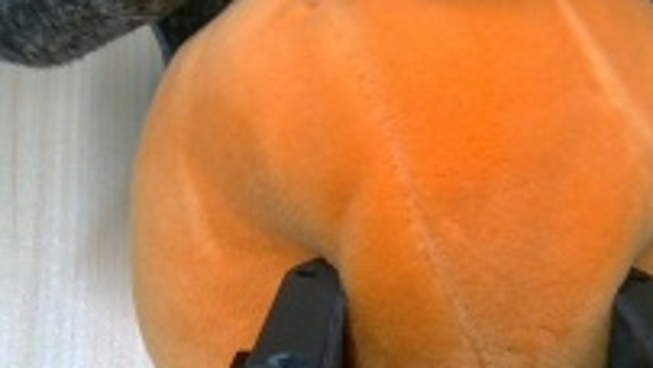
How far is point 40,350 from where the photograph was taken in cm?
19.4

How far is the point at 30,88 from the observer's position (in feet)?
0.84

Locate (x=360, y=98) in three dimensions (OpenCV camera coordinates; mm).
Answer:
(4, -10, 85)

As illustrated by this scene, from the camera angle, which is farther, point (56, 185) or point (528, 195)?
point (56, 185)

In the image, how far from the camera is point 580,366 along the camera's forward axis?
80 mm

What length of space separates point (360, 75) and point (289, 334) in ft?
0.10

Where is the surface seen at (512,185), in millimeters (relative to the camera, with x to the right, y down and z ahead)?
(22, 0, 81)

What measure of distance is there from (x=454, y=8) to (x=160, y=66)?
19.3cm

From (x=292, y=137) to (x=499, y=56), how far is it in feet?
0.09

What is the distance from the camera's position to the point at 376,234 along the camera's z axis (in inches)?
3.24

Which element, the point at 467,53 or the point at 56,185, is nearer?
the point at 467,53

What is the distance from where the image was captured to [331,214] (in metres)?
0.09

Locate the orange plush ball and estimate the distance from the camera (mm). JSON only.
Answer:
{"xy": [438, 195], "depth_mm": 81}

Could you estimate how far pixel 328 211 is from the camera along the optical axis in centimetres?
8.6

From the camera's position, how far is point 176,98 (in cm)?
10.4

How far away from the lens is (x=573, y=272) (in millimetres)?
80

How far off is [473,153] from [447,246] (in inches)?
0.45

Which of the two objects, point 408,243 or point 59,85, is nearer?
point 408,243
